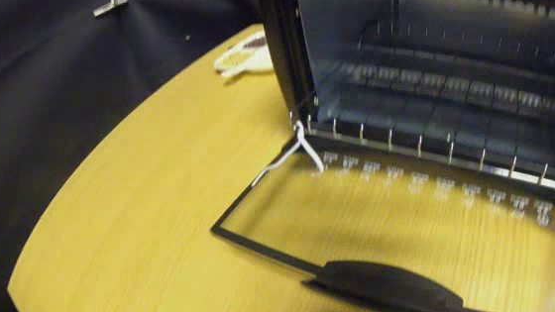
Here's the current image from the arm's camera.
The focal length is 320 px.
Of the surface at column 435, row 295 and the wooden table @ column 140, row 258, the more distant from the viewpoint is the wooden table @ column 140, row 258.
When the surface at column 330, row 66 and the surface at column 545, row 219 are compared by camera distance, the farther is the surface at column 330, row 66.
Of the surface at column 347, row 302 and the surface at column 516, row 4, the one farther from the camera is the surface at column 347, row 302.
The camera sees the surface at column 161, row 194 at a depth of 349 mm.
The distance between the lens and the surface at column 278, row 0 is 216 mm.
